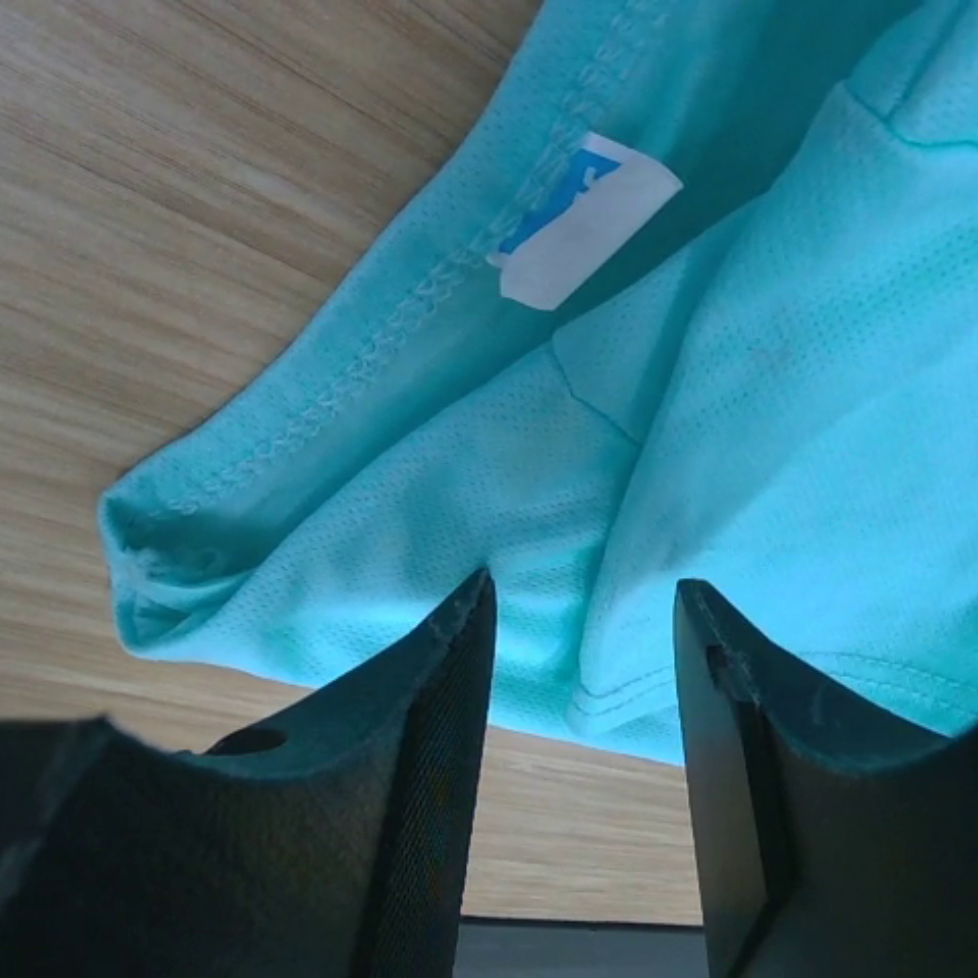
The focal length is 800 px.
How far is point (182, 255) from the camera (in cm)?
10.8
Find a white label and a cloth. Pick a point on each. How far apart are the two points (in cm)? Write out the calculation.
White label: pixel (616, 188), depth ~ 9.9 cm
Cloth: pixel (911, 386), depth ~ 13.2 cm
Offset in the image plane ~ 5.3 cm
Depth offset = 13.2 - 9.9 = 3.3 cm
Straight-line distance = sqrt(offset in the image plane**2 + depth offset**2) = sqrt(5.3**2 + 3.3**2) = 6.2 cm
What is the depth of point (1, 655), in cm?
15.1
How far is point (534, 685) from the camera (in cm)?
17.7
